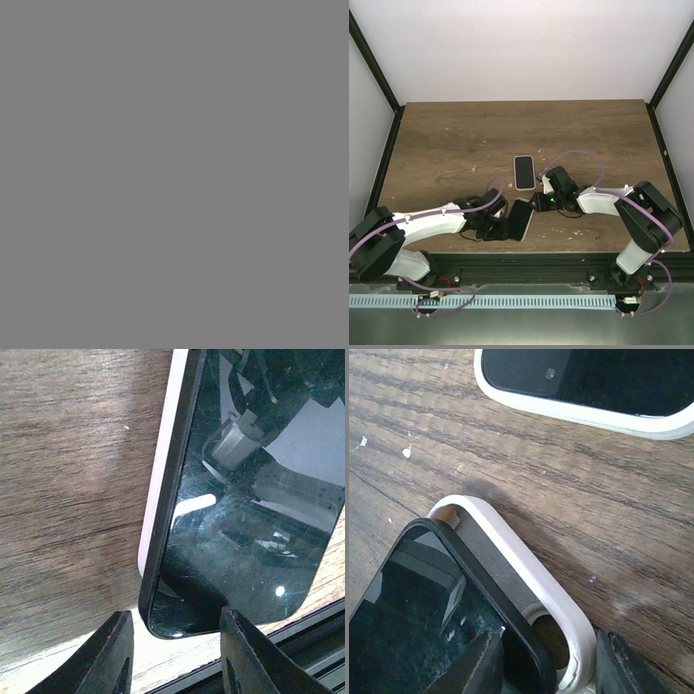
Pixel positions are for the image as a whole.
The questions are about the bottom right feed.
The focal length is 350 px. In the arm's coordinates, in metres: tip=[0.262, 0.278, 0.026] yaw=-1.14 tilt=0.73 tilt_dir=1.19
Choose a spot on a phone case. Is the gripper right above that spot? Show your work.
Phone case: pixel (519, 548)
Where the gripper would land: (549, 652)
Error right in the image ≈ -0.013 m
Error up in the image ≈ 0.028 m
Image right, in the arm's axes = (cos(yaw), sin(yaw)) = (cos(-1.14), sin(-1.14)) = (0.418, -0.909)
Image up, in the arm's axes = (-sin(yaw), cos(yaw)) = (0.909, 0.418)
Move = error right × image right + error up × image up = -0.013 × (0.418, -0.909) + 0.028 × (0.909, 0.418) = (0.020, 0.024) m
Goal = tip + move = (0.262, 0.278) + (0.020, 0.024) = (0.282, 0.302) m
Distance to move = √(0.020² + 0.024²) = 0.031 m
Lined up (within 0.02 m)? 0.031 ≥ 0.02, so no
